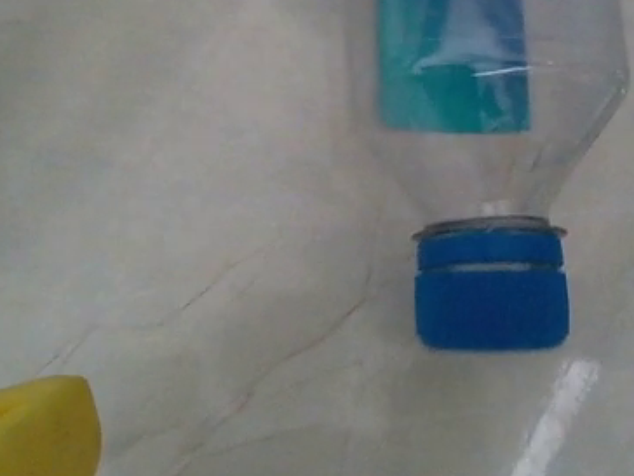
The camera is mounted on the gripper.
To drag the bottle at (488,54) toward the centre of the photo, which way should it be pulled, left or right?

Left.

Which side edge of the frame is the blue cap at (488,286) farthest from: right or left?

Left.

